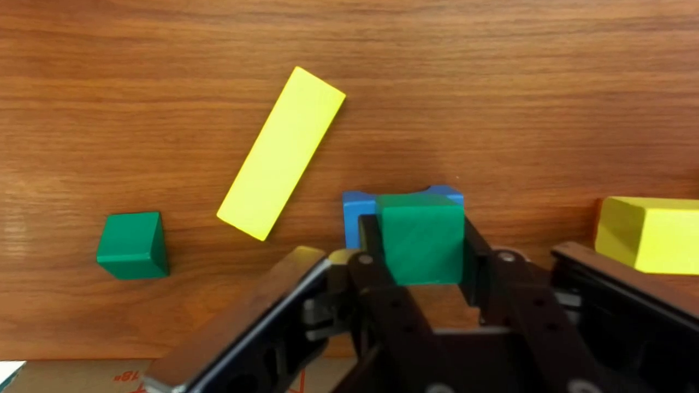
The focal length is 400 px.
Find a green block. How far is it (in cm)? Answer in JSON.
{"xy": [132, 257], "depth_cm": 21.3}
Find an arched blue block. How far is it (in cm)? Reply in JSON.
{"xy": [357, 201], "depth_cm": 19.9}
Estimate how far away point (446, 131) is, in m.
0.222
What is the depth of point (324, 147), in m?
0.223
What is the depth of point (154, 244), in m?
0.221
